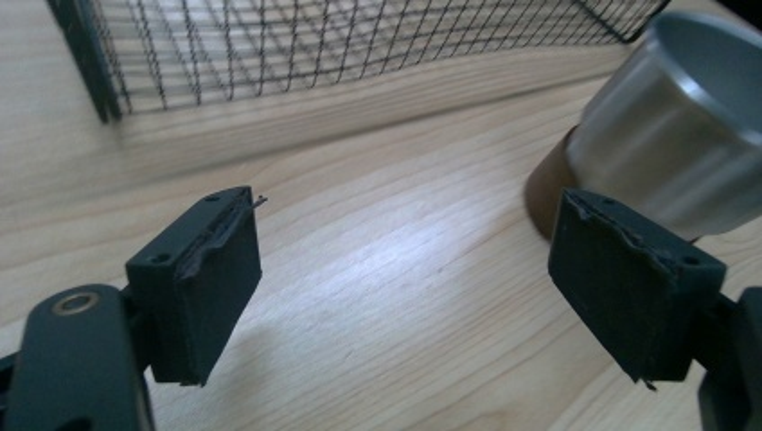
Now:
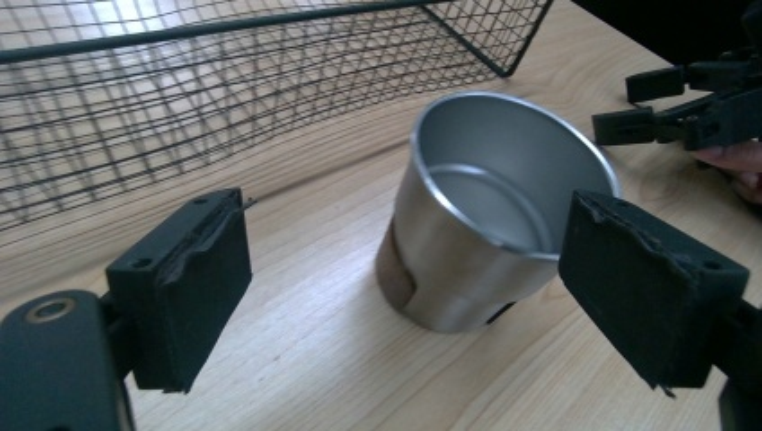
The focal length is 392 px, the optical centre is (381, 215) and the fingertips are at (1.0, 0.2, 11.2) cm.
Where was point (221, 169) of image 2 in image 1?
[366, 88]
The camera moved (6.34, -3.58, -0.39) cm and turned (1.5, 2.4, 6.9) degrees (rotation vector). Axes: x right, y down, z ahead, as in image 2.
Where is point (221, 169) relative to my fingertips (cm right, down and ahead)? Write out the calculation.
Match in image 1: (366, 88)
Lens distortion: small
With the camera's turn undone = (366, 88) rotated by (-1.5, -2.4, -6.9) degrees = (335, 103)
Disparity in x = 335 − 221 = 114 px
Pixels from centre = 335 − 381 = -46 px
Depth = (focal length × move right − pixels from centre × move ahead) ÷ disparity = (392 × 6.34 − (-46) × (-0.39)) ÷ 114 = (2485.28 − 17.94) ÷ 114 = 2467.34 ÷ 114 = 21.6 cm
Right of the camera = (x − centre x) × depth ÷ focal length = (221 − 381) × 21.6 ÷ 392 = -8.8 cm
Down from the camera = (y − centre y) × depth ÷ focal length = (169 − 215) × 21.6 ÷ 392 = -2.5 cm
From the fingertips = (right, down, depth) − fingertips = (-8.8, -2.5, 21.6) − (1.0, 0.2, 11.2) = (-9.8, -2.7, 10.4) cm
Between the fingers? no
